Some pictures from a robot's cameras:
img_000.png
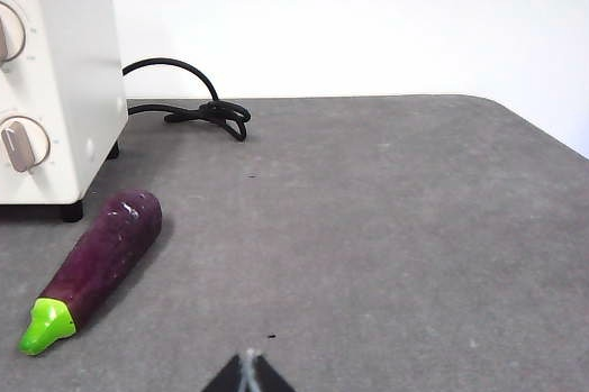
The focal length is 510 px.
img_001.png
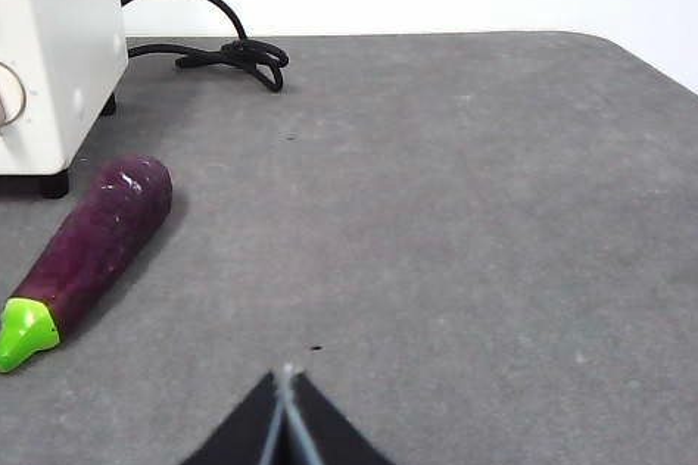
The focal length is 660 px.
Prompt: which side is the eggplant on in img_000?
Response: left

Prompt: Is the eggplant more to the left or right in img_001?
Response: left

